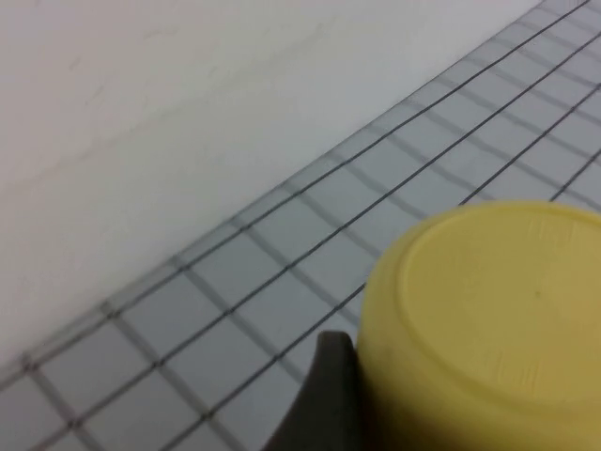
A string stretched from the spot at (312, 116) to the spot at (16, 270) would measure 0.22 metres.
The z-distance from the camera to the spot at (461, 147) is 0.48 metres.
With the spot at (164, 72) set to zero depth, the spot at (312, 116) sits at 0.12 metres.
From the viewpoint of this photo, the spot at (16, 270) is 0.31 metres away.
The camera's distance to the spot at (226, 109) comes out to 0.35 metres.
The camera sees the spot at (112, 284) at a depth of 0.37 metres.
